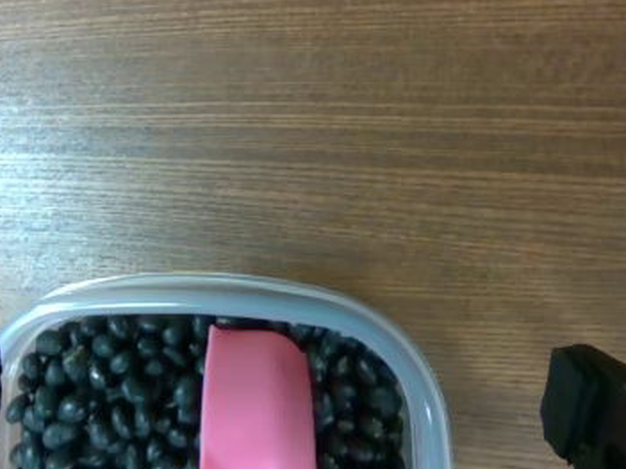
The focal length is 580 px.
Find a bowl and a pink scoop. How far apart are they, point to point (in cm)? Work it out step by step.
Bowl: pixel (225, 295), depth ≈ 18.7 cm
Pink scoop: pixel (257, 421), depth ≈ 17.9 cm
Difference in the image plane ≈ 3.9 cm
Depth difference = 18.7 - 17.9 = 0.8 cm
Distance = √(difference in the image plane² + depth difference²) = √(3.9² + 0.8²) = 4.0 cm
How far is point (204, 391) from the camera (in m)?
0.186
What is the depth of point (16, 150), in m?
0.291
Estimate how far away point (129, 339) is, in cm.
20.4
